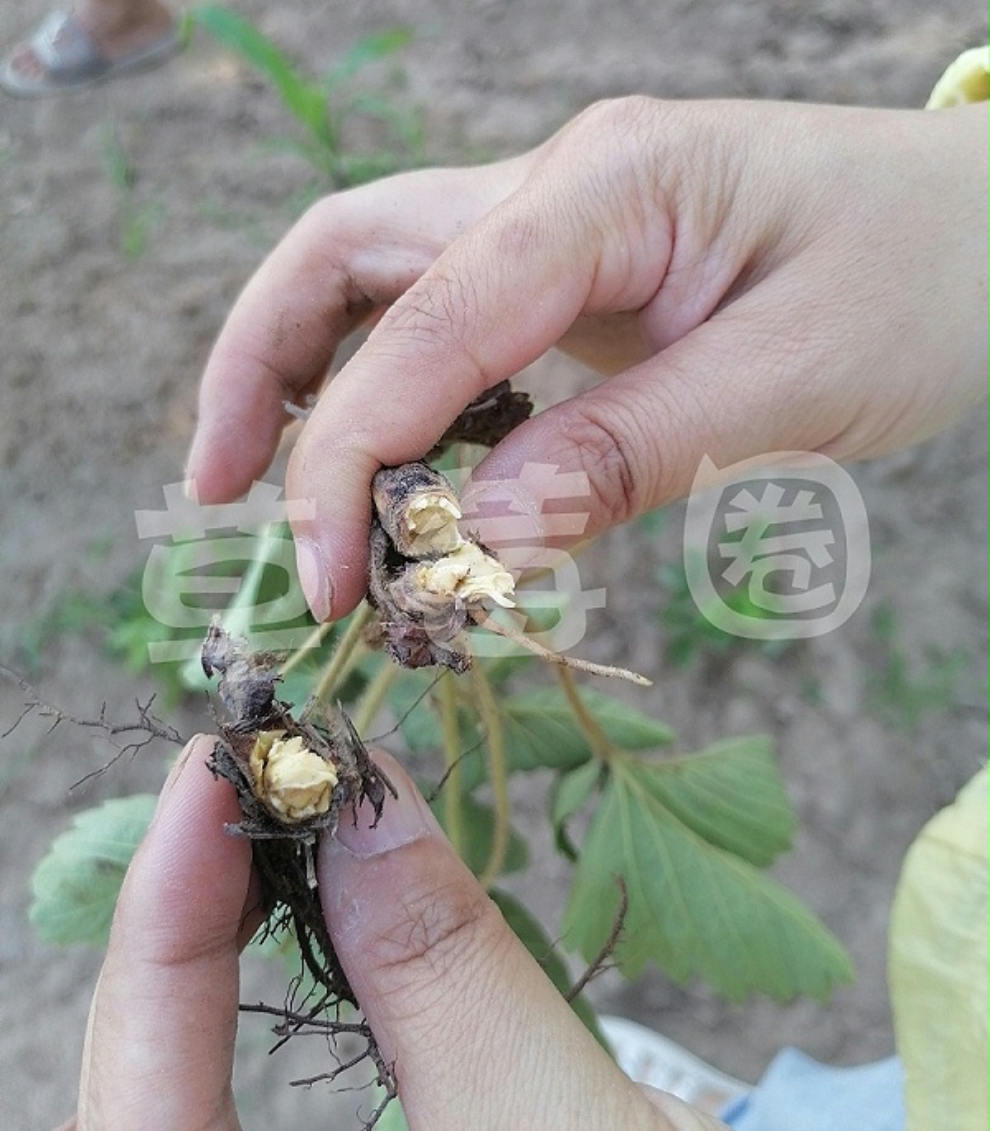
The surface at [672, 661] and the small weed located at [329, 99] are 0.375 m apart.
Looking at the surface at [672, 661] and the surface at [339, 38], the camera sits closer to the surface at [672, 661].
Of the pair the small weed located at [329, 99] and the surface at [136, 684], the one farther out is the small weed located at [329, 99].
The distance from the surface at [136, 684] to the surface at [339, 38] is 0.427 m.
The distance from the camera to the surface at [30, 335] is 0.824 m.
